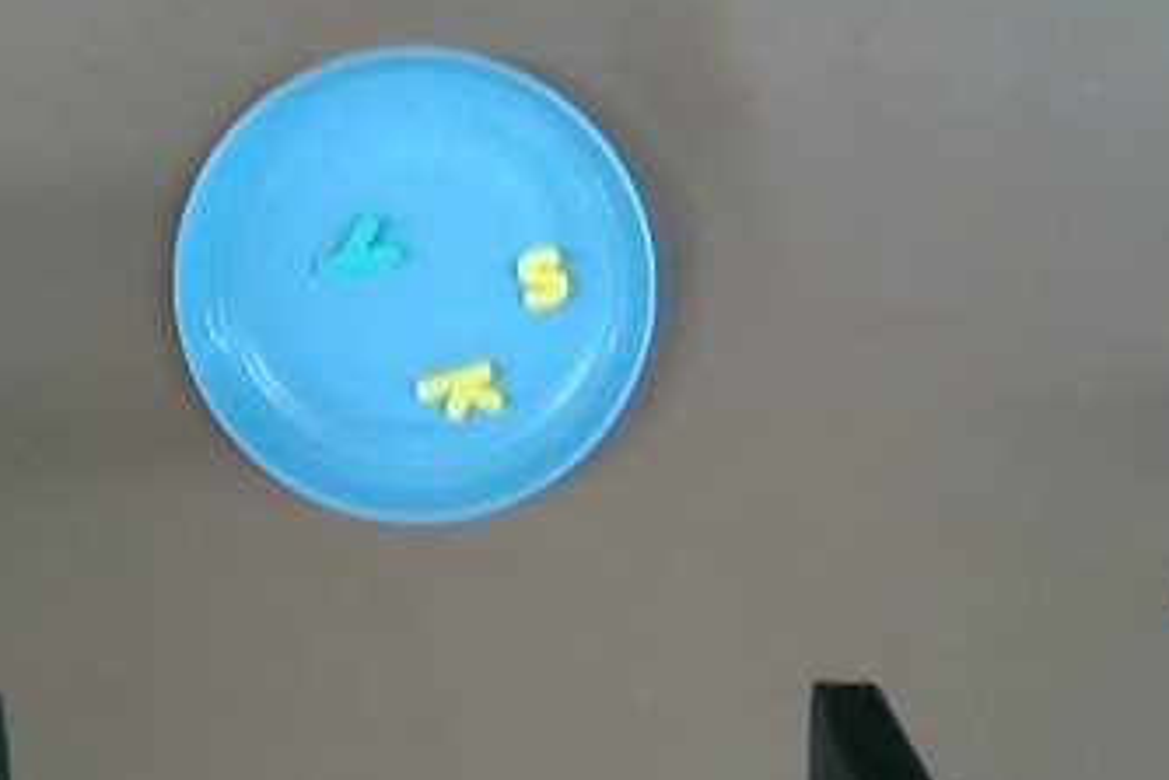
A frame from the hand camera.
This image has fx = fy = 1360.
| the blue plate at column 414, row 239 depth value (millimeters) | 573 |
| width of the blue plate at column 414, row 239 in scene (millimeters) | 198 |
